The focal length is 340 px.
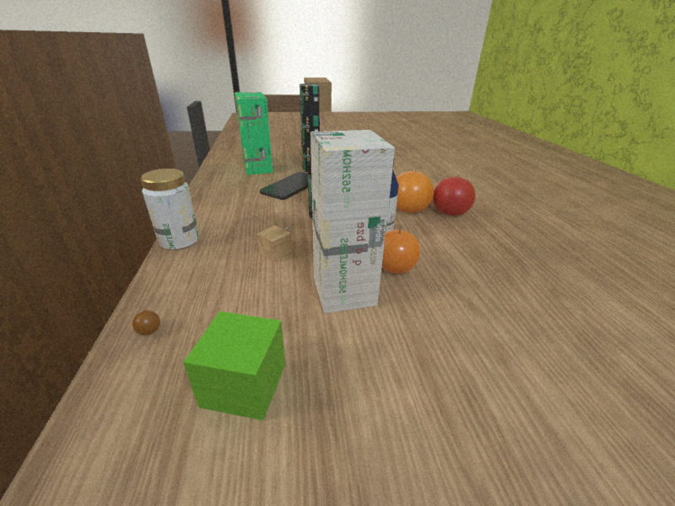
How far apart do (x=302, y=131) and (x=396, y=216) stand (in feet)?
1.055

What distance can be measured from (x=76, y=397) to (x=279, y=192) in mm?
482

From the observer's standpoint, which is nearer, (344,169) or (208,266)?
(344,169)

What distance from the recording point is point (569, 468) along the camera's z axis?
26.4cm

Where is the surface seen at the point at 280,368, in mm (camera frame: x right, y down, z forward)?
(-55, 112, 325)

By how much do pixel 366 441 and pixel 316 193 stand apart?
240mm

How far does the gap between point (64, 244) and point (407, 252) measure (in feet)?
2.532

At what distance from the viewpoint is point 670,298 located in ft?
1.457

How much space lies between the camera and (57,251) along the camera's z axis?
2.405 ft

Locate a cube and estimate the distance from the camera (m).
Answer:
[237,364], 0.266 m

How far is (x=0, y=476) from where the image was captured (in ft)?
1.840

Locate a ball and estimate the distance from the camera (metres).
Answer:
(146, 322), 0.357 metres

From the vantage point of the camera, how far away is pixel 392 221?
53.2cm

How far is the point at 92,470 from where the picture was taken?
256 mm

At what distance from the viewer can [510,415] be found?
300 mm

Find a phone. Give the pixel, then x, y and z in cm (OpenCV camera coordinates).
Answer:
[287, 186], at (-10.8, -14.3, 72.5)

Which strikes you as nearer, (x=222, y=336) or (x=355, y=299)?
(x=222, y=336)

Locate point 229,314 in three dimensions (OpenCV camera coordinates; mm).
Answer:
(-101, 57, 315)

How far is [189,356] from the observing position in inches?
10.73

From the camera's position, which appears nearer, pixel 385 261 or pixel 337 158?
pixel 337 158

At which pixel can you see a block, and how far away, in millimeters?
(274, 243), 480 millimeters
